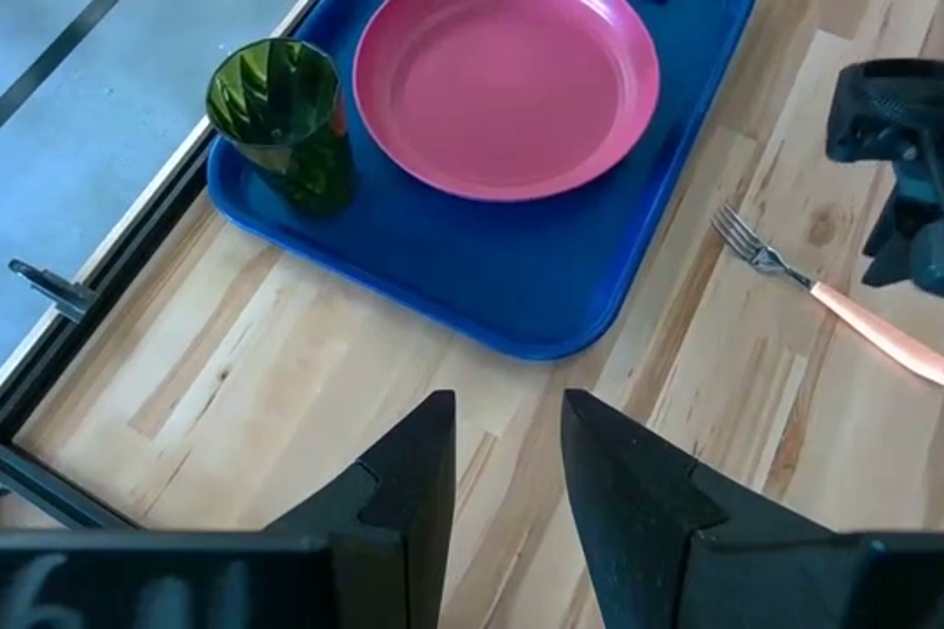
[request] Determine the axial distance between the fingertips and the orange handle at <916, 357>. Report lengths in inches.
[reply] 11.3 inches in the pointing direction.
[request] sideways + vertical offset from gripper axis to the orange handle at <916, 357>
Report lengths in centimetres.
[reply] It's 32.5 centimetres to the right and 11.3 centimetres down.
